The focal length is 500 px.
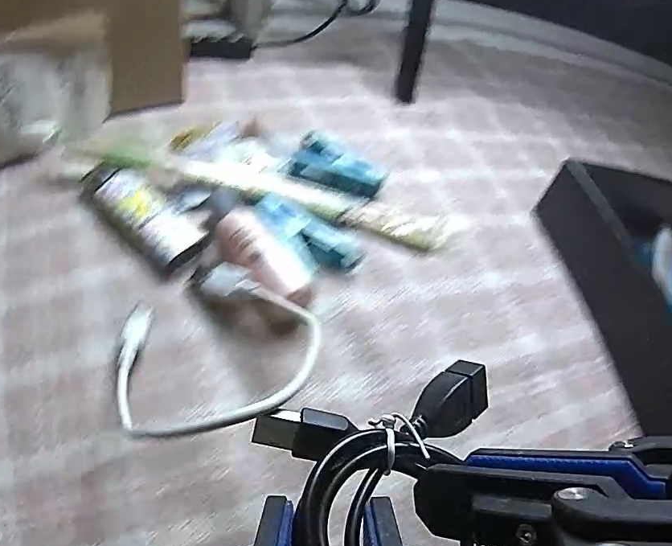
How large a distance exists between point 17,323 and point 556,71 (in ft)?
1.76

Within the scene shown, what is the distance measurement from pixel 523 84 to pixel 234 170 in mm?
316

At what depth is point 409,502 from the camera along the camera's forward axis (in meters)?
0.16

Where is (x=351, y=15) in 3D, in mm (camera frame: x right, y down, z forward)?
(15, -248, 426)

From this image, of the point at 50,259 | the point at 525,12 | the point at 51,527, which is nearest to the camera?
the point at 51,527

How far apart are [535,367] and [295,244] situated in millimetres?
127

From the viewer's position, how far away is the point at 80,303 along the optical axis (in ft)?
0.64

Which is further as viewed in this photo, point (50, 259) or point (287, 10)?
point (287, 10)

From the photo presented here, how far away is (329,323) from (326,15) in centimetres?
33.1

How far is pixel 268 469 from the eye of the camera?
0.17 metres

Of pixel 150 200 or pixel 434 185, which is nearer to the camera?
pixel 150 200

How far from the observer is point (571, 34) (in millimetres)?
548

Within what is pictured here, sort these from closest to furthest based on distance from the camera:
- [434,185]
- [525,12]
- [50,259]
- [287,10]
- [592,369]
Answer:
1. [50,259]
2. [592,369]
3. [434,185]
4. [287,10]
5. [525,12]

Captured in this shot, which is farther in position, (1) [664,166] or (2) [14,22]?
(1) [664,166]

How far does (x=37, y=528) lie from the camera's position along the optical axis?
0.14 metres

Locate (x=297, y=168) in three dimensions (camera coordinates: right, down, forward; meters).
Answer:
(-0.021, -0.057, 0.263)

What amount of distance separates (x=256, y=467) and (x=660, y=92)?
74.5cm

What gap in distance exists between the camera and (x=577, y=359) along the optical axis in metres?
0.23

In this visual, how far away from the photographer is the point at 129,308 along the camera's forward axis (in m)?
0.20

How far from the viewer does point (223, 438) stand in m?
0.17

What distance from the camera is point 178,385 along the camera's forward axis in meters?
0.18

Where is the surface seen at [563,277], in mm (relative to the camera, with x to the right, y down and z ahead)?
(130, -2, 265)

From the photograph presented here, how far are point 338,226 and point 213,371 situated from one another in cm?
9.9
